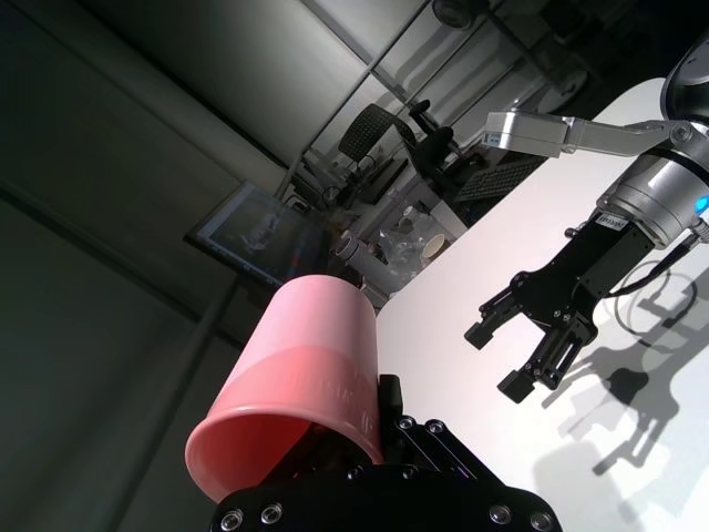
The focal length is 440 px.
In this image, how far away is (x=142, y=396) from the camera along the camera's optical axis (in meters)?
1.052

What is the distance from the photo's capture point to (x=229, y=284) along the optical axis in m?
1.305

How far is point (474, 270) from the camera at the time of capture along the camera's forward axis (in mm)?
684

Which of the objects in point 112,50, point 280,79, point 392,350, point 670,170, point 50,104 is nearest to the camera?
point 670,170

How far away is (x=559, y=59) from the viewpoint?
2796mm

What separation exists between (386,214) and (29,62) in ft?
5.651

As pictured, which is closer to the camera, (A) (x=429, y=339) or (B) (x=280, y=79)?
(A) (x=429, y=339)

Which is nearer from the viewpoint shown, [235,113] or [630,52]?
[630,52]

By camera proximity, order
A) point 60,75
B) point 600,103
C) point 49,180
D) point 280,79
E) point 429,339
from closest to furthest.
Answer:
point 429,339
point 49,180
point 60,75
point 600,103
point 280,79

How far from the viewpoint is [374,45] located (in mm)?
3043

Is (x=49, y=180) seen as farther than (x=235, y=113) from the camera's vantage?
No

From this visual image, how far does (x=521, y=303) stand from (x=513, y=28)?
300.9 centimetres

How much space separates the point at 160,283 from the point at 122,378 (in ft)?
1.425

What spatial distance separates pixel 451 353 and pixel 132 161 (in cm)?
180.0

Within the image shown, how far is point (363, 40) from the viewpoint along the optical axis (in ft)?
9.928

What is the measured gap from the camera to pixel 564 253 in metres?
0.334

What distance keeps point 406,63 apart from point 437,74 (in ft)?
0.778

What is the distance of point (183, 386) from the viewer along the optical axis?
874 millimetres

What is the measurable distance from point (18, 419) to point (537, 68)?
307.2 cm

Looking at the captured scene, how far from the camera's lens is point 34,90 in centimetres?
175.5

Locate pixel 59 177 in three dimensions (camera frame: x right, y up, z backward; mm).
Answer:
(-982, 294, -1447)

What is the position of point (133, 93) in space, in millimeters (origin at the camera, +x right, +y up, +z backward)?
(-1262, 996, -2498)

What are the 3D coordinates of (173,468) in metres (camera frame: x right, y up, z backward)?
(-0.393, -0.449, -0.954)
